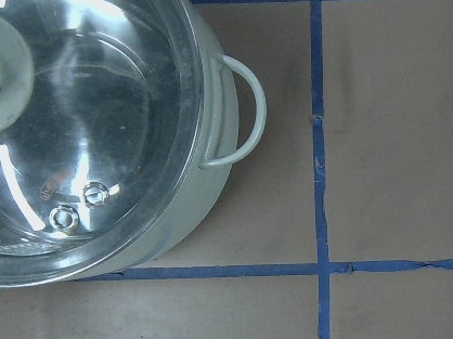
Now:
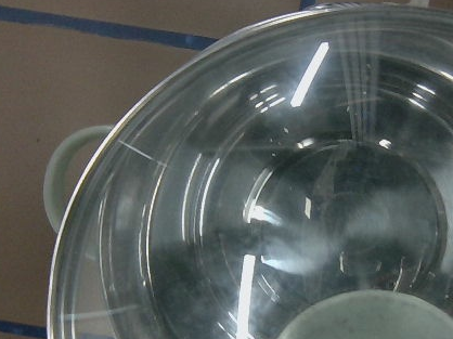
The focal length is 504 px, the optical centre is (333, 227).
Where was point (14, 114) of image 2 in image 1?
out of view
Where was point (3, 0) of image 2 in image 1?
out of view
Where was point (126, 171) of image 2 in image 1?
out of view
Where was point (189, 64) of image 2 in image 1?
out of view
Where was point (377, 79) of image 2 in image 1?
out of view
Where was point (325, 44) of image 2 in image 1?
out of view
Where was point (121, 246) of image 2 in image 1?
out of view
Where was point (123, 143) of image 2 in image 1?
out of view
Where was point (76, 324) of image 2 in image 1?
out of view
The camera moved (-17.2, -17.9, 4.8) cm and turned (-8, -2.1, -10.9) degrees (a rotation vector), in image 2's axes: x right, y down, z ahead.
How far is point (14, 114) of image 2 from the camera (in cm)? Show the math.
Same point in image 1: out of view, so can't triangulate
Estimated depth ≈ 37.4 cm
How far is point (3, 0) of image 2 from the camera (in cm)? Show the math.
Same point in image 1: out of view, so can't triangulate
Estimated depth ≈ 36.0 cm
